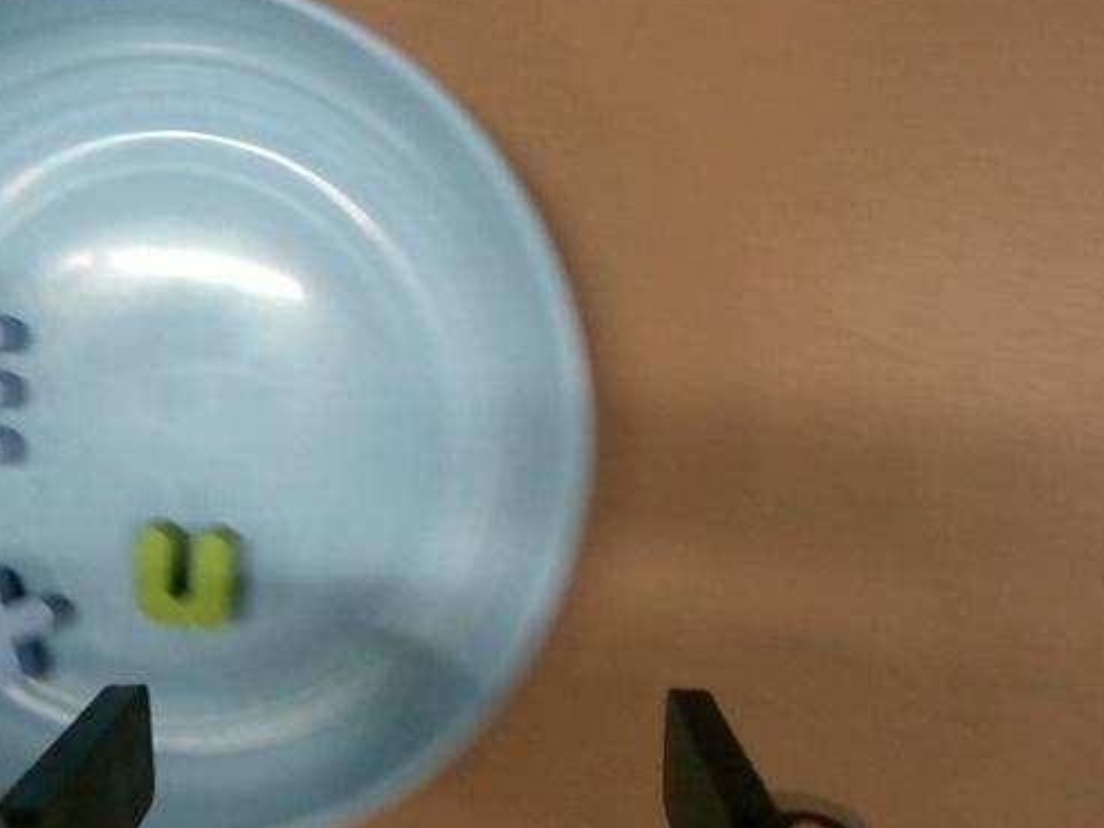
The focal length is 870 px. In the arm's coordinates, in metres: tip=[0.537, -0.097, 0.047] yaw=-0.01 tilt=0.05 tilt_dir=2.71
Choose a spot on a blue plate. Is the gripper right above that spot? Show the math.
Blue plate: at (259, 277)
Going straight down, the gripper lands at: (426, 666)
Gap right in the image ≈ -0.039 m
Gap up in the image ≈ 0.092 m
Image right, in the arm's axes = (cos(yaw), sin(yaw)) = (cos(-0.01), sin(-0.01)) = (1.000, -0.010)
Image up, in the arm's axes = (-sin(yaw), cos(yaw)) = (0.010, 1.000)
Move = gap right × image right + gap up × image up = -0.039 × (1.000, -0.010) + 0.092 × (0.010, 1.000) = (-0.038, 0.092) m
Goal = tip + move = (0.537, -0.097) + (-0.038, 0.092) = (0.499, -0.005) m
Length of the move = √((-0.038)² + 0.092²) = 0.100 m
Lined up (within 0.02 m)? 0.100 ≥ 0.02, so no
